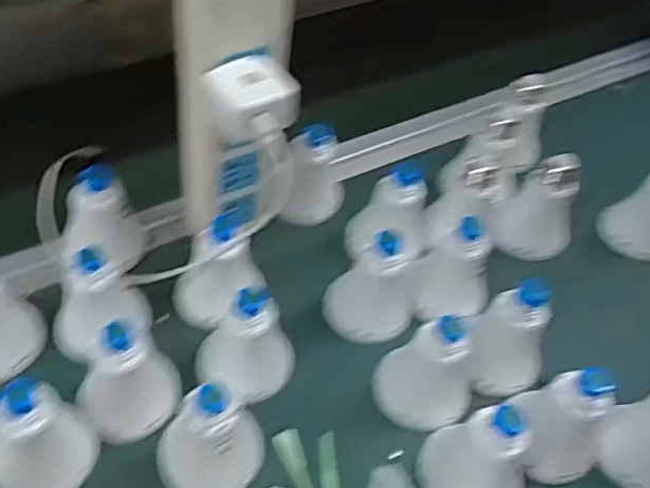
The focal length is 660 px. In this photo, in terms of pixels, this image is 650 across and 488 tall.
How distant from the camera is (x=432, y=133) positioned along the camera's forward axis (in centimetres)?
63.0

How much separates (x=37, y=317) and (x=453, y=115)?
1.356 feet

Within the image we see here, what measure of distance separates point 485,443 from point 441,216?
0.725 ft

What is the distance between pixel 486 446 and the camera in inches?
16.00

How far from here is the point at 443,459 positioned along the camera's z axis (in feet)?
1.42

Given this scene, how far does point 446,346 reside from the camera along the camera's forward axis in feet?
1.44

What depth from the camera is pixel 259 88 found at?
14.97 inches

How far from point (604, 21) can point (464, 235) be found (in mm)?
563

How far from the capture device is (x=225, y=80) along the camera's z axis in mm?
381

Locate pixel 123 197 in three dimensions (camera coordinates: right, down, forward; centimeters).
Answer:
(-15.5, -3.5, 49.2)

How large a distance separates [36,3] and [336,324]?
586 mm

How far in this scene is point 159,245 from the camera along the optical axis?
0.54 m

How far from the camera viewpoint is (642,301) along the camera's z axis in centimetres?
69.6

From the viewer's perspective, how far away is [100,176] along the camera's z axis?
0.48 meters

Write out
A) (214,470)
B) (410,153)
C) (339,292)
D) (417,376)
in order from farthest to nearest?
1. (410,153)
2. (339,292)
3. (417,376)
4. (214,470)

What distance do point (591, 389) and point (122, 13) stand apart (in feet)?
1.78

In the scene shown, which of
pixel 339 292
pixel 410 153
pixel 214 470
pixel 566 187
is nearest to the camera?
pixel 214 470

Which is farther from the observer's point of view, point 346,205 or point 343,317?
point 346,205

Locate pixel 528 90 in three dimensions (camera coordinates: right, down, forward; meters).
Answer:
(0.191, -0.145, 0.637)

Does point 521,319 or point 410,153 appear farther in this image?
point 410,153

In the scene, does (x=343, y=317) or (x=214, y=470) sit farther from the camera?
(x=343, y=317)

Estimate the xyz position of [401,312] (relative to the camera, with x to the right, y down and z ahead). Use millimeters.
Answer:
(60, 54, 532)

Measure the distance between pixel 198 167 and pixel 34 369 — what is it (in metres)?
0.19
